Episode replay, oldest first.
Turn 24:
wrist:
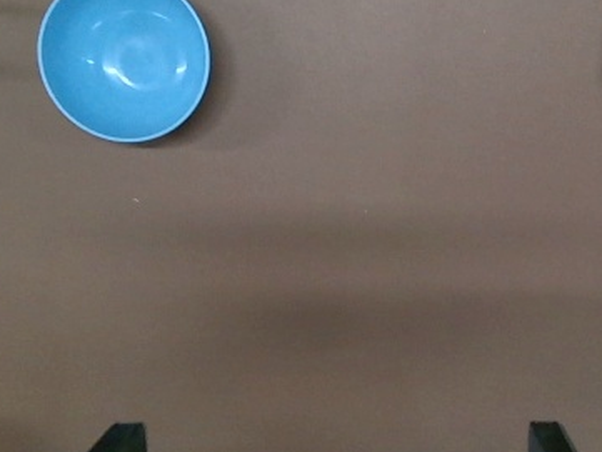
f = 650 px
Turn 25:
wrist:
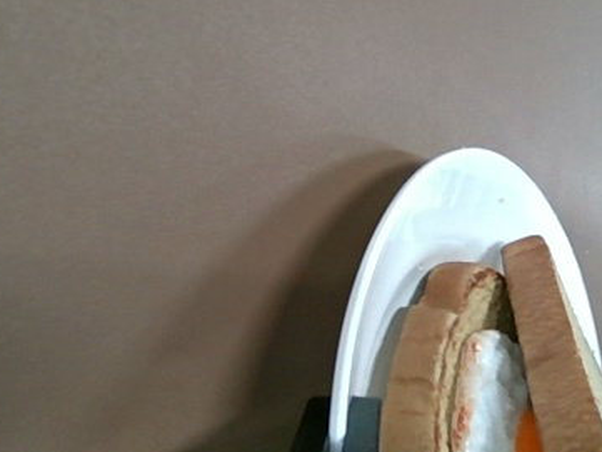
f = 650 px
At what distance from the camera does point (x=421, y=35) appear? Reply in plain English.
Depth: 0.217 m.
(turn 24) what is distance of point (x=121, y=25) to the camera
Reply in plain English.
0.556 m, roughly.
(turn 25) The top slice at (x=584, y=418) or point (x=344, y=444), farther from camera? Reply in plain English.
The top slice at (x=584, y=418) is the more distant one.
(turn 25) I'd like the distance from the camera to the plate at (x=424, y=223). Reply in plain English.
0.197 m, roughly.
